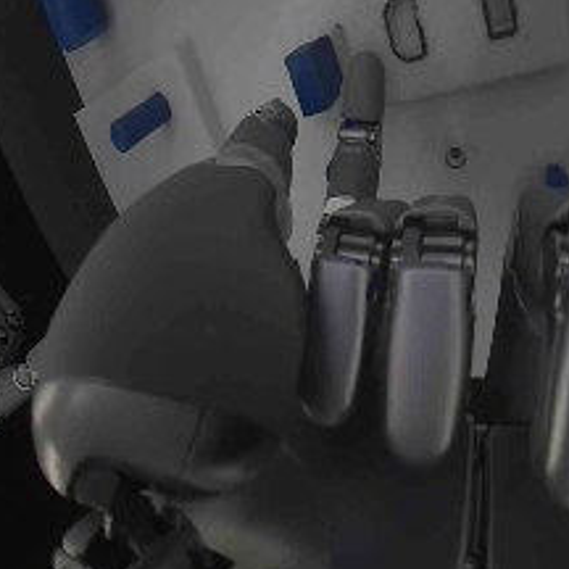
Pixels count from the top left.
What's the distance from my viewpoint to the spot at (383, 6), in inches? 4.3 in.
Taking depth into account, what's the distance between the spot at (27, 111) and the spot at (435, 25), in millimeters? 345 mm.
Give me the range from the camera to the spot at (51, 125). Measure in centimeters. 25.9 cm.
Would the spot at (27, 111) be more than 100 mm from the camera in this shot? Yes.
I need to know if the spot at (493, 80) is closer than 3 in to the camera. No.
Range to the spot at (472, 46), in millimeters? 104 mm.
